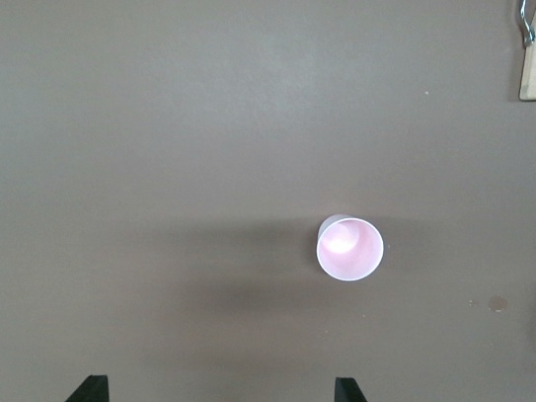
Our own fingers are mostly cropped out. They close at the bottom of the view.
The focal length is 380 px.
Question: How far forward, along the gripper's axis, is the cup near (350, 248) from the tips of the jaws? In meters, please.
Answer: 0.363 meters.

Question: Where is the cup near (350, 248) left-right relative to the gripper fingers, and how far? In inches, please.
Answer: 5.9 inches right.

